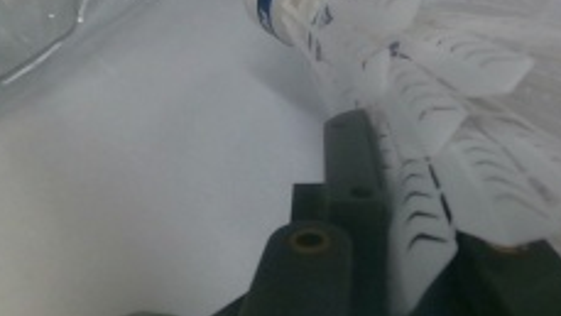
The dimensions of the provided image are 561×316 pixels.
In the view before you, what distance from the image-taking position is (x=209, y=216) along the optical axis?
0.152 meters

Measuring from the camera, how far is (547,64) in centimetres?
11.4

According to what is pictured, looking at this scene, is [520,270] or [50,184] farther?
[50,184]

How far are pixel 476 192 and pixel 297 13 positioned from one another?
0.087 meters

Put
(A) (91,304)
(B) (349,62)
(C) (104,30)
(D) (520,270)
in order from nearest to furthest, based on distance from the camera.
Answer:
(D) (520,270) < (B) (349,62) < (A) (91,304) < (C) (104,30)

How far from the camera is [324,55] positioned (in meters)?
0.134

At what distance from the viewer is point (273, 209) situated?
147 millimetres

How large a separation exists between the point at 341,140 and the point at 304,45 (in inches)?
2.41

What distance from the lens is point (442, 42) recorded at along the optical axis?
0.373 feet

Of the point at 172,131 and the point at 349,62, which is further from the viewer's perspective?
the point at 172,131

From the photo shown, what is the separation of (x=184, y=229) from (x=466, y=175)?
0.301 feet

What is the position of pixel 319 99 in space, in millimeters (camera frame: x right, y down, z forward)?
(12, -18, 160)

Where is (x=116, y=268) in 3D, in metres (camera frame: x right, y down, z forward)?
(-0.045, 0.030, 0.153)

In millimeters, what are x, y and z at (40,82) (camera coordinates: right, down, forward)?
(-89, -29, 205)

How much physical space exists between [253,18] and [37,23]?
10.4 cm

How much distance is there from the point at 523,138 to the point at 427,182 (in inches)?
0.93

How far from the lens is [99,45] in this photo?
0.674 feet

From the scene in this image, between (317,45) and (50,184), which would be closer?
(317,45)

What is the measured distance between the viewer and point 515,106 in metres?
0.110

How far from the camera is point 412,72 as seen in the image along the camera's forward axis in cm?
10.7

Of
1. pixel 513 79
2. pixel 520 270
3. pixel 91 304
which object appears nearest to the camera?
pixel 520 270

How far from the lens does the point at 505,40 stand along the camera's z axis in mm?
116

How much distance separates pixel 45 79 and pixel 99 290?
3.63 inches
